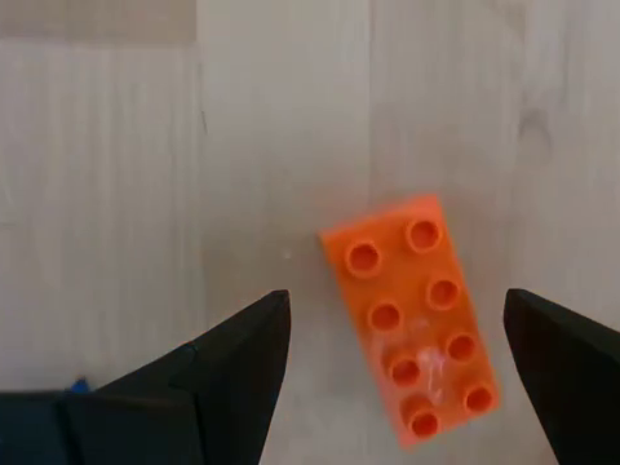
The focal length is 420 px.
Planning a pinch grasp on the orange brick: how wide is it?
3.0 centimeters.

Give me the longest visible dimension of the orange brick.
5.9 centimeters.

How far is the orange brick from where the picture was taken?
10.3 centimeters.

